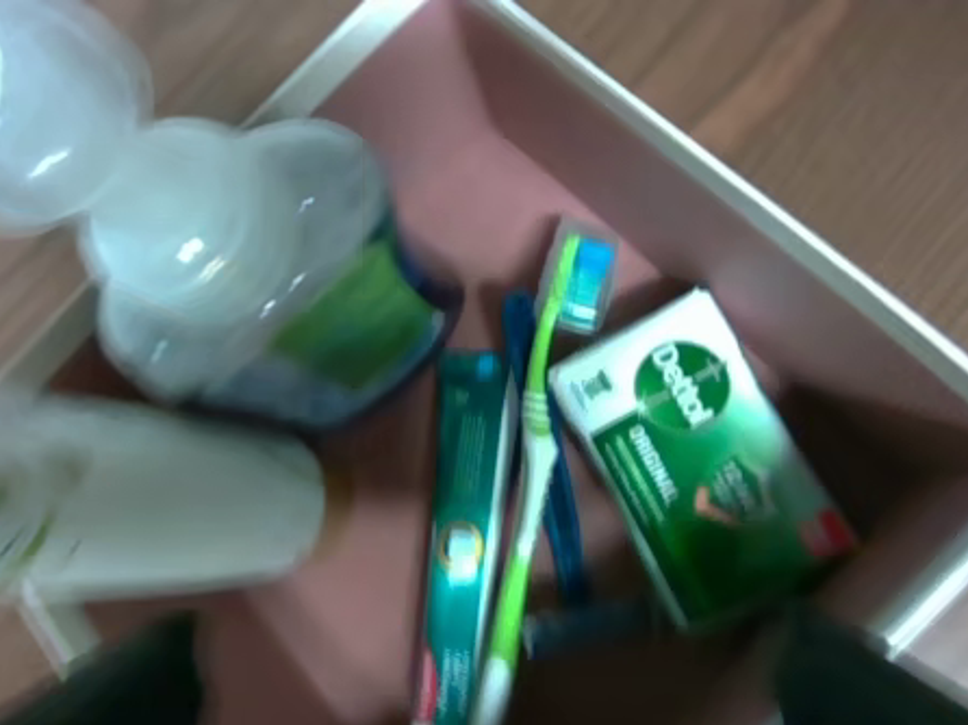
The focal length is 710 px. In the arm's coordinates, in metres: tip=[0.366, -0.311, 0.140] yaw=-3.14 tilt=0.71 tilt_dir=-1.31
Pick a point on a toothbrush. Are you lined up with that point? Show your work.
Toothbrush: pixel (580, 268)
Where the gripper would land if it went straight down: (559, 590)
Gap right in the picture ≈ 0.010 m
Gap up in the picture ≈ 0.103 m
Picture right, in the arm's axes = (cos(yaw), sin(yaw)) = (cos(-3.14), sin(-3.14)) = (-1.000, -0.002)
Picture up, in the arm's axes = (-sin(yaw), cos(yaw)) = (0.002, -1.000)
Move = gap right × picture right + gap up × picture up = 0.010 × (-1.000, -0.002) + 0.103 × (0.002, -1.000) = (-0.010, -0.103) m
New position = tip + move = (0.366, -0.311) + (-0.010, -0.103) = (0.356, -0.414) m
Distance to move = √((-0.010)² + (-0.103)²) = 0.103 m
Lined up (within 0.02 m)? 0.103 ≥ 0.02, so no
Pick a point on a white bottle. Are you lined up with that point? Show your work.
White bottle: pixel (276, 315)
Where the gripper would land if it went straight down: (559, 590)
Gap right in the picture ≈ -0.054 m
Gap up in the picture ≈ 0.064 m
Picture right, in the arm's axes = (cos(yaw), sin(yaw)) = (cos(-3.14), sin(-3.14)) = (-1.000, -0.002)
Picture up, in the arm's axes = (-sin(yaw), cos(yaw)) = (0.002, -1.000)
Move = gap right × picture right + gap up × picture up = -0.054 × (-1.000, -0.002) + 0.064 × (0.002, -1.000) = (0.054, -0.064) m
New position = tip + move = (0.366, -0.311) + (0.054, -0.064) = (0.420, -0.375) m
Distance to move = √(0.054² + (-0.064)²) = 0.084 m
Lined up (within 0.02 m)? 0.084 ≥ 0.02, so no
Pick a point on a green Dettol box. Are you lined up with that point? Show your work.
Green Dettol box: pixel (739, 528)
Where the gripper would land if it went straight down: (559, 590)
Gap right in the picture ≈ 0.054 m
Gap up in the picture ≈ 0.020 m
Picture right, in the arm's axes = (cos(yaw), sin(yaw)) = (cos(-3.14), sin(-3.14)) = (-1.000, -0.002)
Picture up, in the arm's axes = (-sin(yaw), cos(yaw)) = (0.002, -1.000)
Move = gap right × picture right + gap up × picture up = 0.054 × (-1.000, -0.002) + 0.020 × (0.002, -1.000) = (-0.054, -0.020) m
New position = tip + move = (0.366, -0.311) + (-0.054, -0.020) = (0.312, -0.331) m
Distance to move = √((-0.054)² + (-0.020)²) = 0.058 m
Lined up (within 0.02 m)? 0.058 ≥ 0.02, so no
